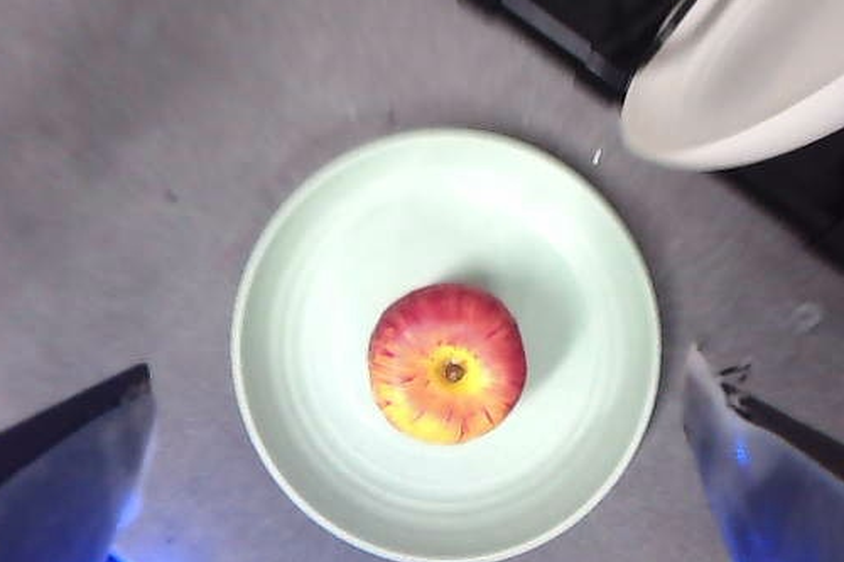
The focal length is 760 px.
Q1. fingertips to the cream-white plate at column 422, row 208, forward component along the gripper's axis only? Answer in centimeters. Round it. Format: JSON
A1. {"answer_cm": 25}

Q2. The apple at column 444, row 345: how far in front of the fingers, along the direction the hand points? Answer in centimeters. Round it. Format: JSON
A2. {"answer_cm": 16}

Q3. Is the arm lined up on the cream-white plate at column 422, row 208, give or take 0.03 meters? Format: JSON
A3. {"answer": false}

